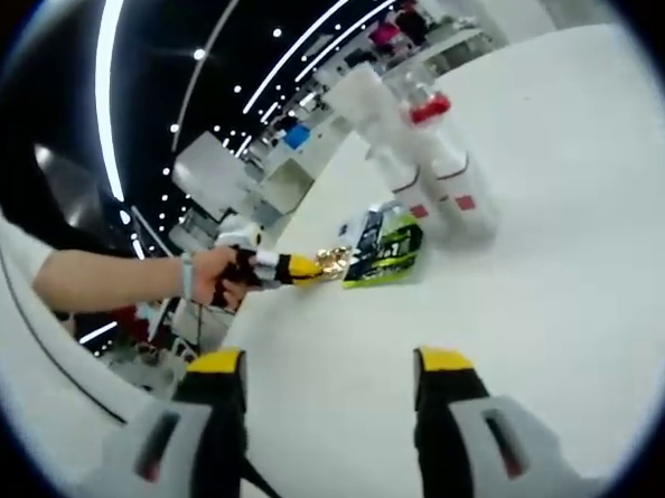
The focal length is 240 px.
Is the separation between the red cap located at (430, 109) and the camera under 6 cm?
No.
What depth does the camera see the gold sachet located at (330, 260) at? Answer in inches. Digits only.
14.5
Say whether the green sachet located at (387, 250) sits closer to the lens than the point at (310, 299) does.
Yes.
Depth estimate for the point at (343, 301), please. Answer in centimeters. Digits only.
29.4
